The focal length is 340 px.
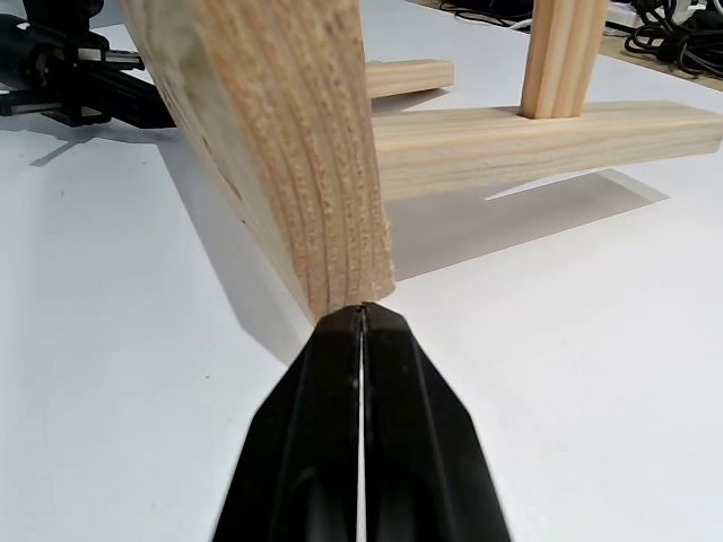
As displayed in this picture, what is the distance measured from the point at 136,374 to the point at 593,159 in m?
0.205

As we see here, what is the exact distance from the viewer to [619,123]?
5.73 inches

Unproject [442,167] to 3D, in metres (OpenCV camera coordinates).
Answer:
(0.029, -0.045, 0.125)

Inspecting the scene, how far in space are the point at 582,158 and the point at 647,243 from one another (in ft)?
0.214

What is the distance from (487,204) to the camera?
0.639ft

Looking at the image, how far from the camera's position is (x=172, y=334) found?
0.141m

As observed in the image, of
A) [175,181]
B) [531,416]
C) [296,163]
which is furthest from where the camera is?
[175,181]

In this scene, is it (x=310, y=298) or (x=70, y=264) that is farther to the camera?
(x=70, y=264)

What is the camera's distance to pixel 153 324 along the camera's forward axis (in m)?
0.145

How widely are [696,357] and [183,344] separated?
0.650ft

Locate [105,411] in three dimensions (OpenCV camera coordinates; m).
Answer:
(-0.090, 0.042, 0.121)

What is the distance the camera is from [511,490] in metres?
0.102

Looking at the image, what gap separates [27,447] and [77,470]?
0.074 feet

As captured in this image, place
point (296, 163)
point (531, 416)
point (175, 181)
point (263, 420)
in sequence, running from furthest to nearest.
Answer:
point (175, 181) > point (531, 416) > point (296, 163) > point (263, 420)

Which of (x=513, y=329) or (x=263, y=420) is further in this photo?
(x=513, y=329)

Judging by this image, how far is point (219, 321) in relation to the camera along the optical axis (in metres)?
0.144

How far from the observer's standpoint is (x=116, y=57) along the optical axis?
0.235 meters

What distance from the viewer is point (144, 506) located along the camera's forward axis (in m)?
0.101

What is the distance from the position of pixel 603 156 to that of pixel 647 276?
0.059 meters

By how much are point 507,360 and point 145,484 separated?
0.420 feet

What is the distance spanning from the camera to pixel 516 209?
0.629 ft

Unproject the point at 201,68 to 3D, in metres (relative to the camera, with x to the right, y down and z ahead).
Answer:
(-0.038, -0.052, 0.081)

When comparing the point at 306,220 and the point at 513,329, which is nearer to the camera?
the point at 306,220
